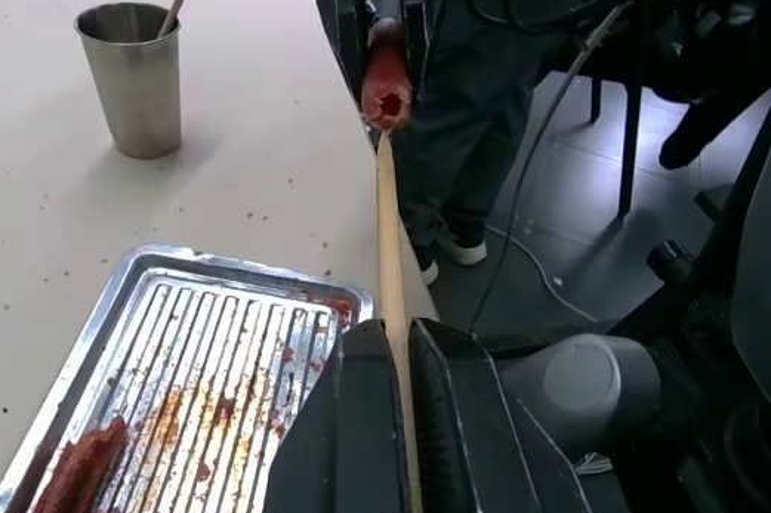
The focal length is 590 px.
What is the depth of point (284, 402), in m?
0.277
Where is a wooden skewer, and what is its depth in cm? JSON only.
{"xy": [388, 210], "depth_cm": 14.0}
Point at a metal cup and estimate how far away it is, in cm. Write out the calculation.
Pixel: (135, 65)
Endpoints: (126, 3), (129, 155)
Apparent size = sqrt((129 - 126)^2 + (155 - 3)^2) = 152 px
Physical size ≈ 9.8 cm
Depth = focal length * physical size / apparent size = 590 * 9.8 / 152 = 38.0 cm
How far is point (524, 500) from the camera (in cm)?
6.0
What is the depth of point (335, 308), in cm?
31.9
